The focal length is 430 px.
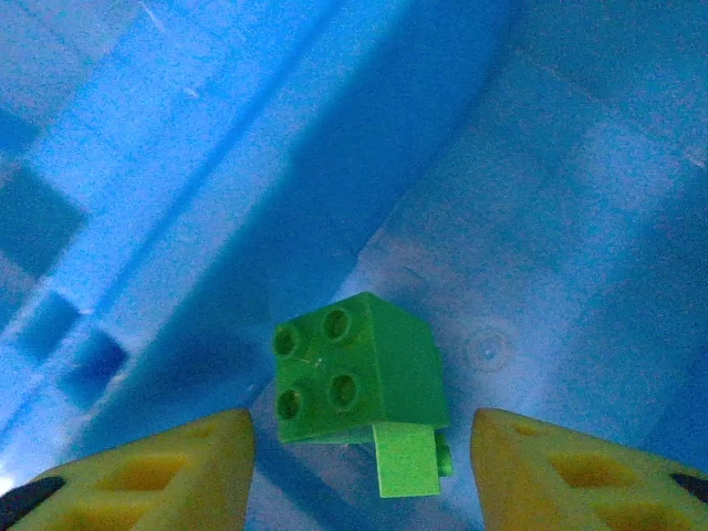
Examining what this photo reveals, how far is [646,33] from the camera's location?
133mm

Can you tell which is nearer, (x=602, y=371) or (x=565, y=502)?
(x=565, y=502)

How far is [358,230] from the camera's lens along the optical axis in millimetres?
147

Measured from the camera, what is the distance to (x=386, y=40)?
0.076m

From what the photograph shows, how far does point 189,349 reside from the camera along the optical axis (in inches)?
3.35

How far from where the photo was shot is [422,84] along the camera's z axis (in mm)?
108

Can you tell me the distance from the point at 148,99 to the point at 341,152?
146 mm

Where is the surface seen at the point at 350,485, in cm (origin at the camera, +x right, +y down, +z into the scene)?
(-0.2, 8.3, 16.7)

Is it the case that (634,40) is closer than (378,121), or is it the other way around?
(378,121)

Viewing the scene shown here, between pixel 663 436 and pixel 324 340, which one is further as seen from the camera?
pixel 663 436

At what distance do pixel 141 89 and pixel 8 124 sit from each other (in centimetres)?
5.8

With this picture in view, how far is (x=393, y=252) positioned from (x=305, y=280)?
0.056 m

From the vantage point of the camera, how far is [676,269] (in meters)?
0.164

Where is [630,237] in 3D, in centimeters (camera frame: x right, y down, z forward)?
(10.7, -1.3, 16.7)

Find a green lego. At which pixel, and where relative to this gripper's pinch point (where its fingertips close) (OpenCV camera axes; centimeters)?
(354, 382), offset (-0.2, -0.9, 0.6)

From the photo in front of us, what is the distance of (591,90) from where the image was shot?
16.7 cm

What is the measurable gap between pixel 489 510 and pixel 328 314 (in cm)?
5.3

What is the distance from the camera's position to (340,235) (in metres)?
0.130
